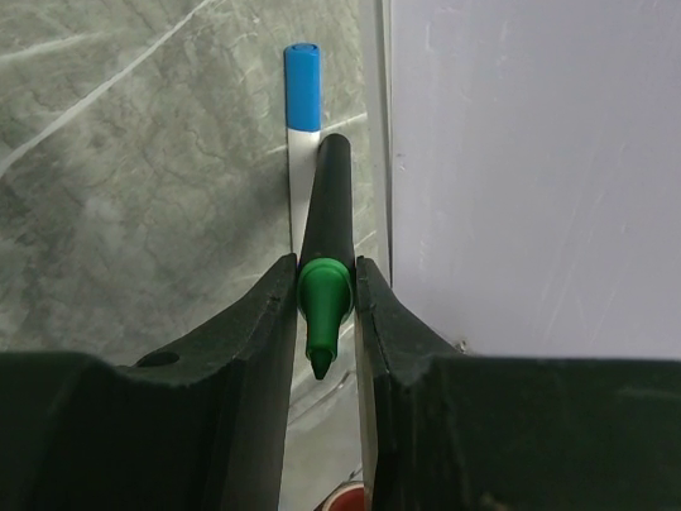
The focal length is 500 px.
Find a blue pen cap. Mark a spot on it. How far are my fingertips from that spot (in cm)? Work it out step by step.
Where the fingertips would meet: pixel (325, 267), depth: about 14.9 cm
Blue pen cap: pixel (301, 56), depth: about 17.5 cm
Forward = object depth - fingertip depth = 17.5 - 14.9 = 2.6 cm
Right of the fingertips: about -0.9 cm
Down from the fingertips: about -7.1 cm
Straight-line distance = sqrt(forward^2 + right^2 + down^2) = sqrt(2.6^2 + (-0.9)^2 + (-7.1)^2) = 7.6 cm
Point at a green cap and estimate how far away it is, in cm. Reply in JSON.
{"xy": [321, 314], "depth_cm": 9.7}
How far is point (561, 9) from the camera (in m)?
0.205
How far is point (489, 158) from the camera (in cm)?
27.5
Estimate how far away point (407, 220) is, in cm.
35.1
